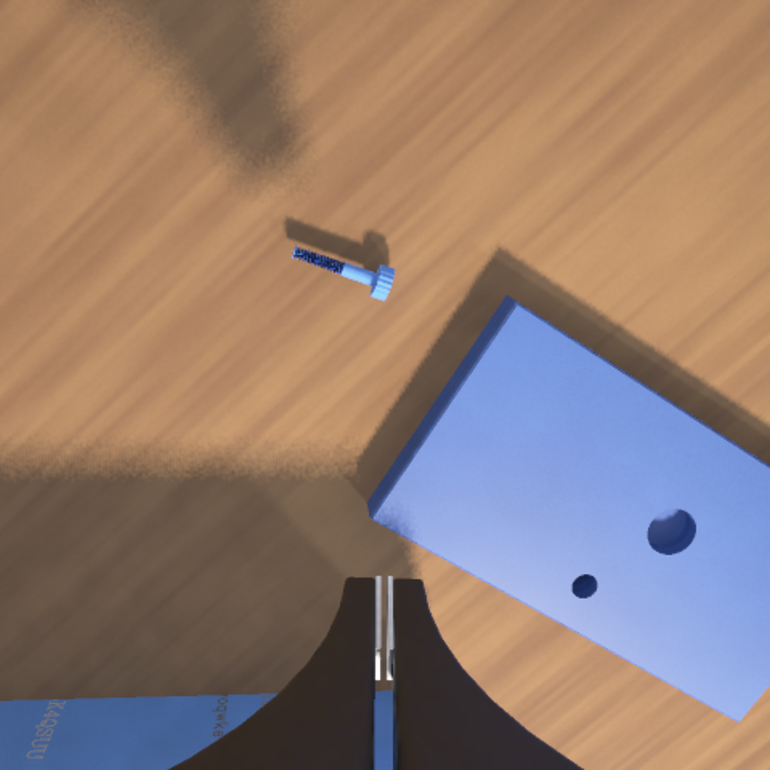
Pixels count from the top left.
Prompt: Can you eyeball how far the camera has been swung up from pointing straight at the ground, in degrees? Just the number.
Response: 17

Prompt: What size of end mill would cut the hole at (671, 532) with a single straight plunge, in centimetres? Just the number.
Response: 1

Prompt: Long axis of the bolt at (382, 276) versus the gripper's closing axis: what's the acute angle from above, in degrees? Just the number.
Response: 18

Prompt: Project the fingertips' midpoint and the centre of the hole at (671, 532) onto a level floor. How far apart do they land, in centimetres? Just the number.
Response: 7

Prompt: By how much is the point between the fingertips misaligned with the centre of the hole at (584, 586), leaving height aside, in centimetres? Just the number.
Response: 6

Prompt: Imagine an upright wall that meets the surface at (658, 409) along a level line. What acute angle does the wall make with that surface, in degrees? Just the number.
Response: 89

